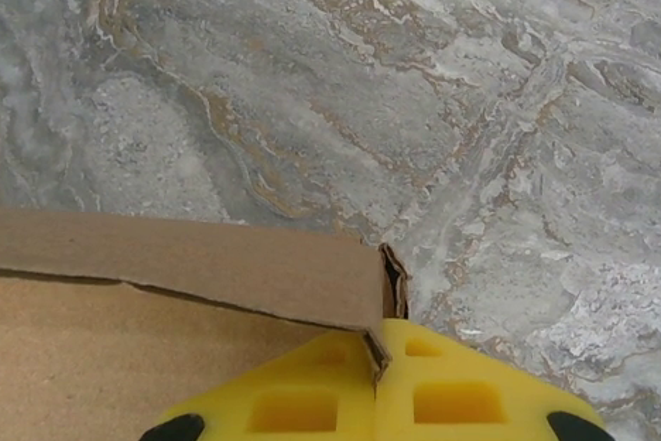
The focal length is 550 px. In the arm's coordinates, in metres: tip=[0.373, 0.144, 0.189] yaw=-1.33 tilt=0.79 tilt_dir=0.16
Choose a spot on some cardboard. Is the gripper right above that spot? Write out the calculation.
Cardboard: at (65, 327)
Where the gripper would land: (345, 348)
Error right in the image ≈ -0.063 m
Error up in the image ≈ 0.006 m
Image right, in the arm's axes = (cos(yaw), sin(yaw)) = (cos(-1.33), sin(-1.33)) = (0.238, -0.971)
Image up, in the arm's axes = (-sin(yaw), cos(yaw)) = (0.971, 0.238)
Move = error right × image right + error up × image up = -0.063 × (0.238, -0.971) + 0.006 × (0.971, 0.238) = (-0.009, 0.063) m
Target = tip + move = (0.373, 0.144) + (-0.009, 0.063) = (0.364, 0.207) m
Distance to move = √((-0.009)² + 0.063²) = 0.064 m
Lined up (within 0.02 m)? 0.064 ≥ 0.02, so no
